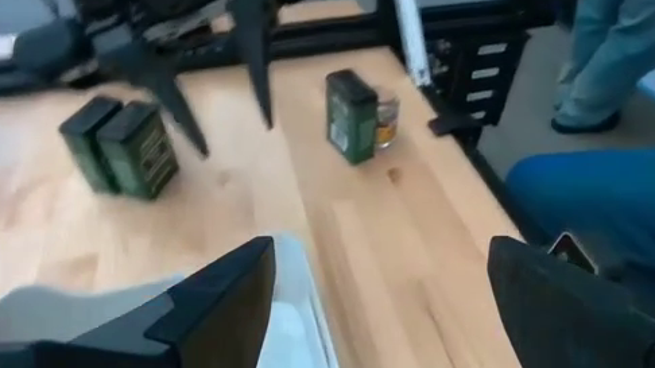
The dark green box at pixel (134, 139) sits 33.4 cm from the gripper's fingertips.
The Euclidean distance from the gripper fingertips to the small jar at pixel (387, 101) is 35.6 cm.
